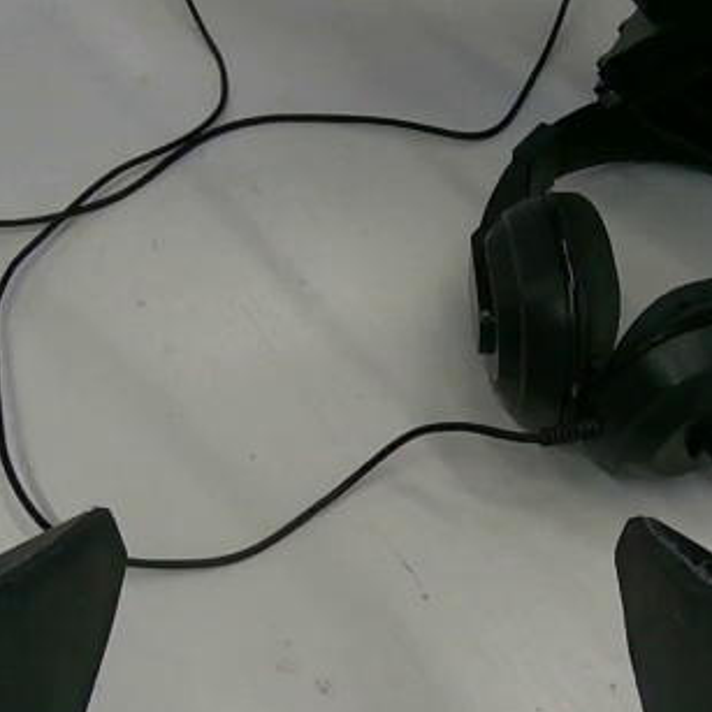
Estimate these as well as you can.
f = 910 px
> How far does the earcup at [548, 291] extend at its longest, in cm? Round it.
~8 cm
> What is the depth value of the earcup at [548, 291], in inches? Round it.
~12 in
